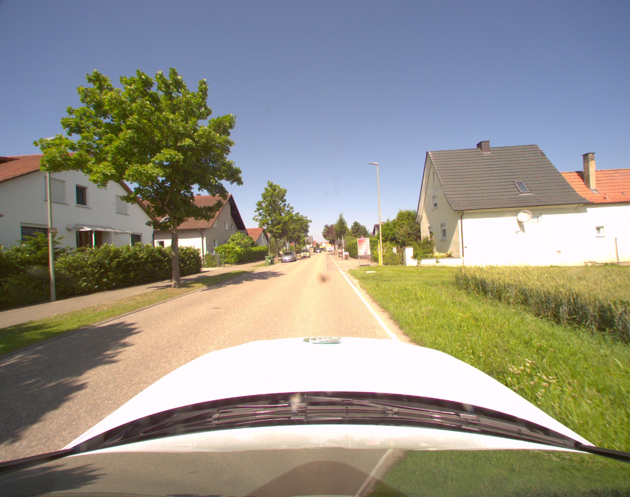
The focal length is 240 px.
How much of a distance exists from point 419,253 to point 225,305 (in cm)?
1568

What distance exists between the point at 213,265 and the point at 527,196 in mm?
28530

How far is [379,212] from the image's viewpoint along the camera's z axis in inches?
739

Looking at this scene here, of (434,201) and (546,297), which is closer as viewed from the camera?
(546,297)

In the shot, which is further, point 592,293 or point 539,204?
point 539,204

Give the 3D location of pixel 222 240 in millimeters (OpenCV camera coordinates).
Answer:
(-12833, -1088, 33136)

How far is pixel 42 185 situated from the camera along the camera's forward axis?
13.1 m

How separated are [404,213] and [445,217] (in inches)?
436

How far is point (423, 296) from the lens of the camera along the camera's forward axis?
20.2ft

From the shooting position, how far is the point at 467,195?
59.4ft

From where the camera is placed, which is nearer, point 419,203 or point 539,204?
point 539,204

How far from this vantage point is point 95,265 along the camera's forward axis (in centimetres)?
1092

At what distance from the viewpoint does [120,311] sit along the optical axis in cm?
704

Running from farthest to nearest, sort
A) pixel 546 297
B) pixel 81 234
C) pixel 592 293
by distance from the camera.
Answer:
pixel 81 234
pixel 546 297
pixel 592 293

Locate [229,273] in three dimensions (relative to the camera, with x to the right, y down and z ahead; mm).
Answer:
(-6389, 1847, 17885)

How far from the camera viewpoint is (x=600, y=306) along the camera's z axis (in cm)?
377

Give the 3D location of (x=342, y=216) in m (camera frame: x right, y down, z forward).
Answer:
(3.64, -4.21, 31.22)

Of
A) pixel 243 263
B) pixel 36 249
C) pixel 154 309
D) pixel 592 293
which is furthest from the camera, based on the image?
pixel 243 263

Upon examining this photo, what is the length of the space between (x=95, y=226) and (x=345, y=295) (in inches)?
704

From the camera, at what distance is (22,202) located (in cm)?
1222

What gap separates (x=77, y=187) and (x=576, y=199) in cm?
3387

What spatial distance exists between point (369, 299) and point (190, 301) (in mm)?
5922

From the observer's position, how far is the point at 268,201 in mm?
33819
